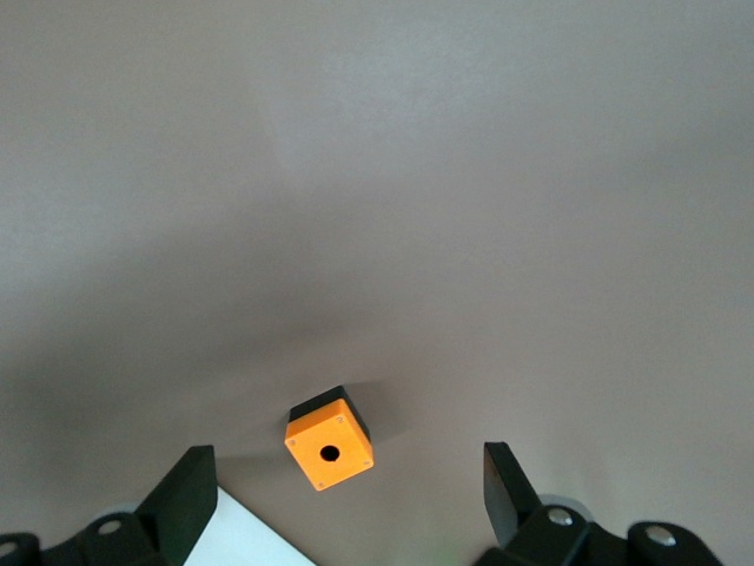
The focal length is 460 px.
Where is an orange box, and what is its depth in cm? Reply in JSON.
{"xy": [328, 441], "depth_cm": 49.7}
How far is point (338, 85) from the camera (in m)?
0.451
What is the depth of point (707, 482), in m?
0.641
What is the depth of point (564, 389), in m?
0.575
